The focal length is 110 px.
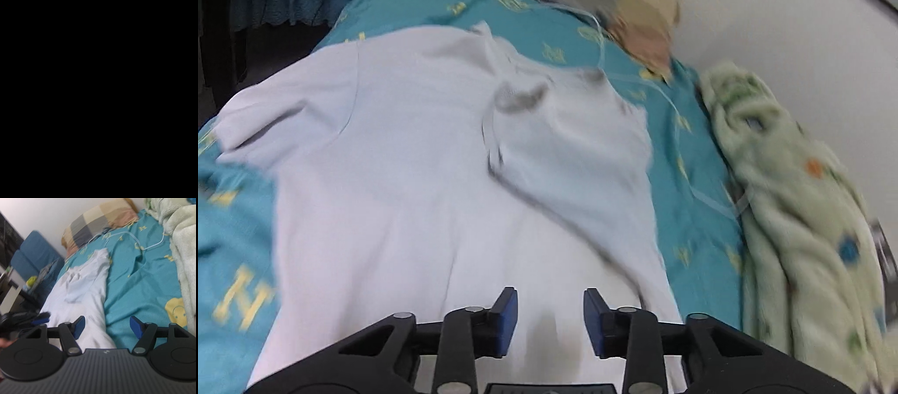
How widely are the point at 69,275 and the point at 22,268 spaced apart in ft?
3.94

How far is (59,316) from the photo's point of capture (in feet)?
1.41

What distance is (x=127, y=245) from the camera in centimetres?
46.0

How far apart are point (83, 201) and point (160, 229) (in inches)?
34.42

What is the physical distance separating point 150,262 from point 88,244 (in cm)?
61.0

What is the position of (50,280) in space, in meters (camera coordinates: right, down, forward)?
(-0.473, -0.154, 1.038)

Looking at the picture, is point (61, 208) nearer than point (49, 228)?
Yes

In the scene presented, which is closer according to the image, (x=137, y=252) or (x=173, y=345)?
(x=173, y=345)

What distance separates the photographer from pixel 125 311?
0.25 metres

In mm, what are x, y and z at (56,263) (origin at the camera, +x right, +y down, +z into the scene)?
(-452, -345, 1116)

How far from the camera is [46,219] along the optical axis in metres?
0.95

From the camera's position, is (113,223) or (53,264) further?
(53,264)

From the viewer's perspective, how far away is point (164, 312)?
8.07 inches

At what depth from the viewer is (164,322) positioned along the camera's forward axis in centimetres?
19.4

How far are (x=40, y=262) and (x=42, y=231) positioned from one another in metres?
0.41

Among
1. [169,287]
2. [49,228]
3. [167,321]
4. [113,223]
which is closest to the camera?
[167,321]

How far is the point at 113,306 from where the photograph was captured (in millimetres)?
289

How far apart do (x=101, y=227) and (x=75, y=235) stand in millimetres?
260

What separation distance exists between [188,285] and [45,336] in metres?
0.20

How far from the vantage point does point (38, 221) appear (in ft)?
3.15

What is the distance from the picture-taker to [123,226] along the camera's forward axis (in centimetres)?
68.3

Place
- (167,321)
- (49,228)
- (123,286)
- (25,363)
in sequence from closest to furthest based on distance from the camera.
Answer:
(25,363) < (167,321) < (123,286) < (49,228)

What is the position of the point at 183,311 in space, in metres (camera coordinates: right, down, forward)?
(0.179, 0.036, 0.184)
